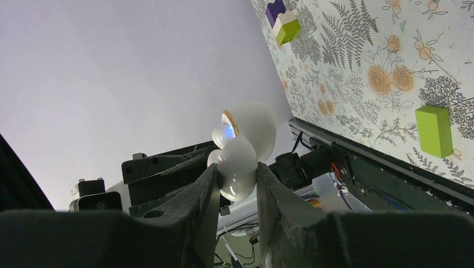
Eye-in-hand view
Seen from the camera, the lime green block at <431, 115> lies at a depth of 0.230 m.
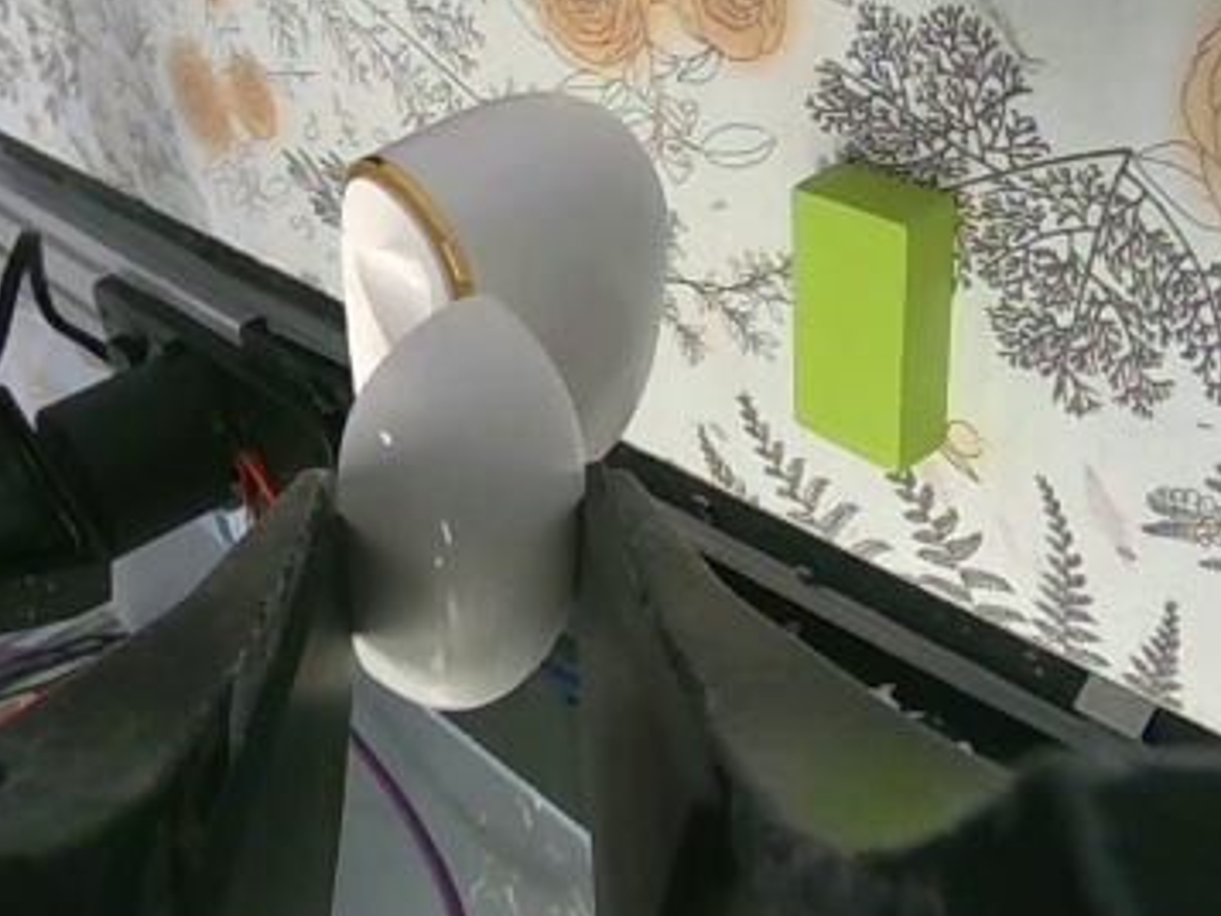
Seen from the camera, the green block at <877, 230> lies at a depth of 0.243 m.
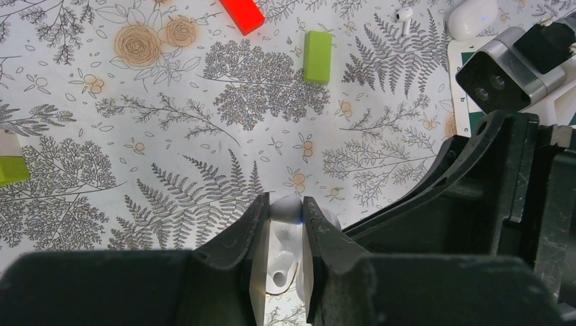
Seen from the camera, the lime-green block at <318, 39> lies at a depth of 0.298 m.
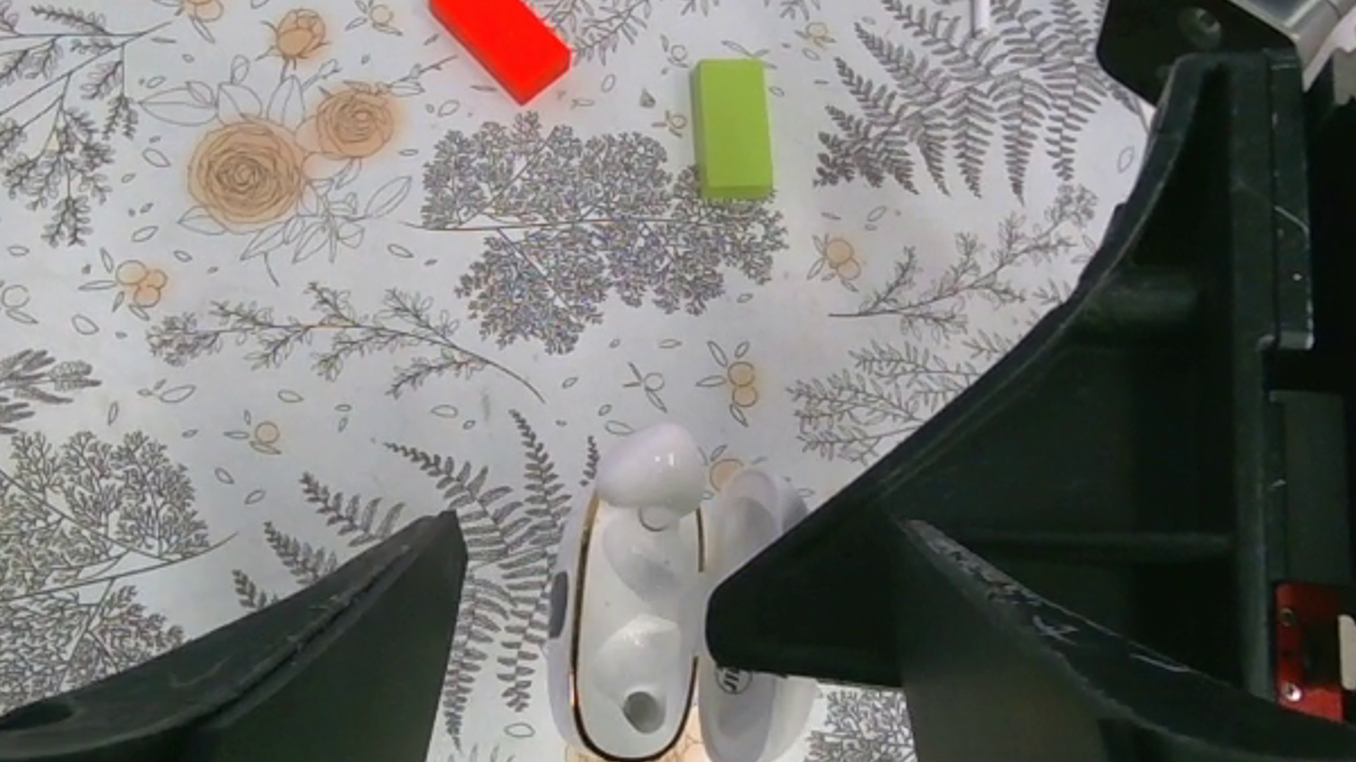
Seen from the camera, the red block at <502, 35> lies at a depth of 0.349 m.
